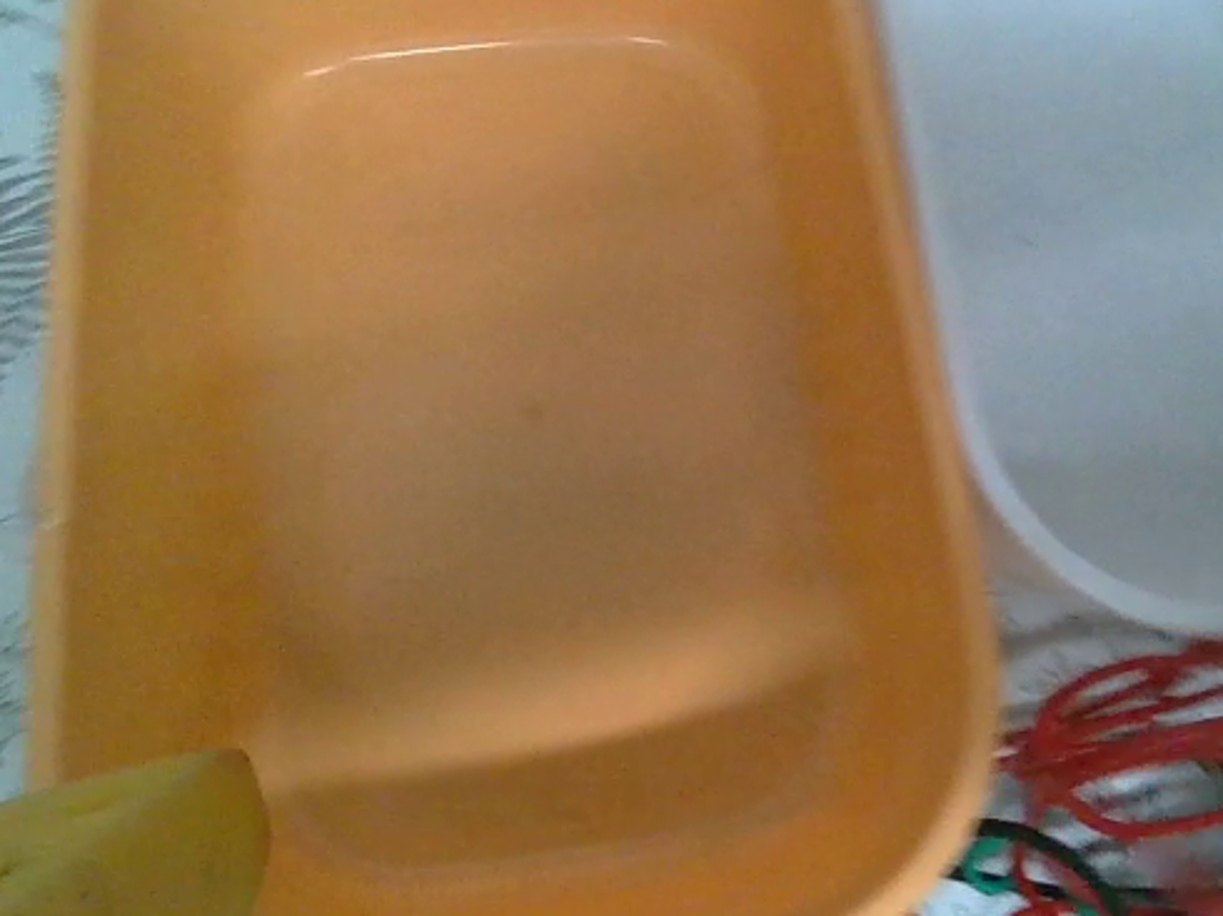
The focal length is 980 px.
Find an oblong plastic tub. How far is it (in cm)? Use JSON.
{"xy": [505, 467], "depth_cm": 23.9}
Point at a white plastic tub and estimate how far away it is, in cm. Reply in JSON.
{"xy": [1204, 71], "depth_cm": 29.3}
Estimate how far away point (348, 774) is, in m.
0.216
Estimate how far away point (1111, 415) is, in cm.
25.9
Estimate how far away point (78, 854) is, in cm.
7.2
